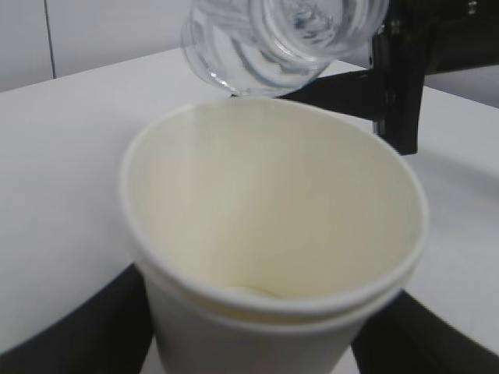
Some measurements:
<question>Sideways and up-down adjustment to point the claw at the paper cup near (273, 234), in centimetres?</question>
<answer>Right by 0.6 centimeters, up by 0.3 centimeters</answer>
<question>How far forward until the jaws are level with the paper cup near (273, 234), in centimetres?</question>
<answer>2.1 centimeters</answer>
